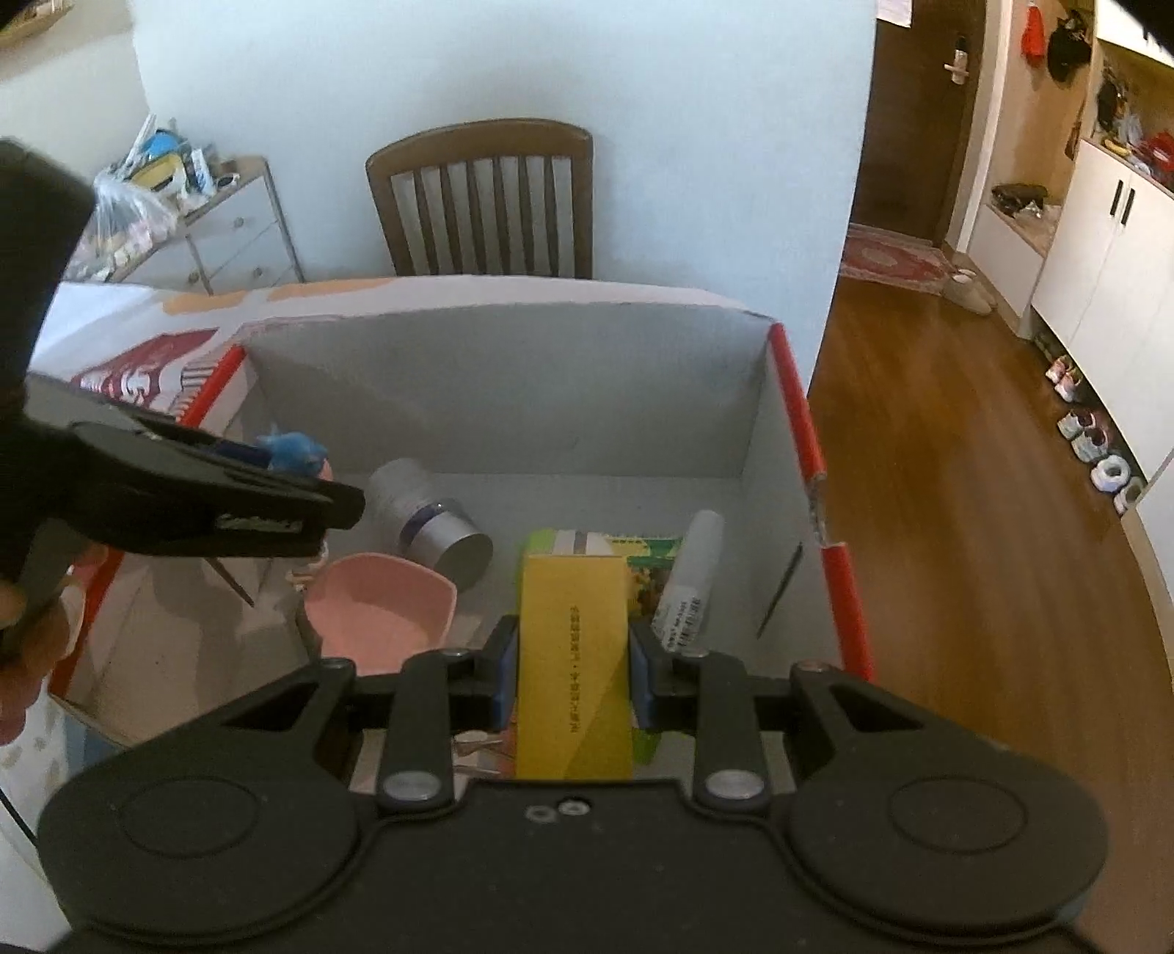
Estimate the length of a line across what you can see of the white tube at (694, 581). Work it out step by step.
Physical size ≈ 1.7 cm
Endpoints: (670, 574), (712, 587)
Size in the image = √((712 - 670)² + (587 - 574)²) = 44 px
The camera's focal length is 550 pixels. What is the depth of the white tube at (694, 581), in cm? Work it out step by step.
Depth = focal length · physical size / size in the image = 550 · 1.7 / 44 = 21.2 cm
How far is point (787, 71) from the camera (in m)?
0.712
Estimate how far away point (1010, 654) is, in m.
0.950
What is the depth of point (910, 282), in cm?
193.0
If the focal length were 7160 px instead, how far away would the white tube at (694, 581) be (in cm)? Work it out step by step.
Depth = focal length · physical size / size in the image = 7160 · 1.7 / 44 = 276.6 cm
